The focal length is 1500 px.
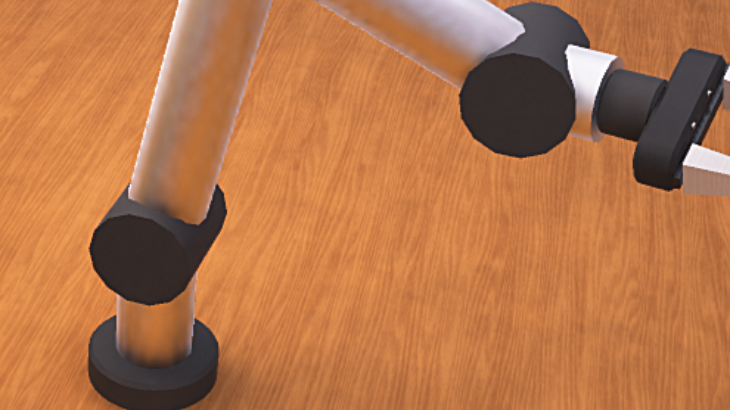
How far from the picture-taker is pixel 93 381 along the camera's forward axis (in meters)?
1.38

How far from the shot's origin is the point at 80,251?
1.57 meters

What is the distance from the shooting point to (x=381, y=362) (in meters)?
1.47

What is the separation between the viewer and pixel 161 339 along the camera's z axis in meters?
1.35
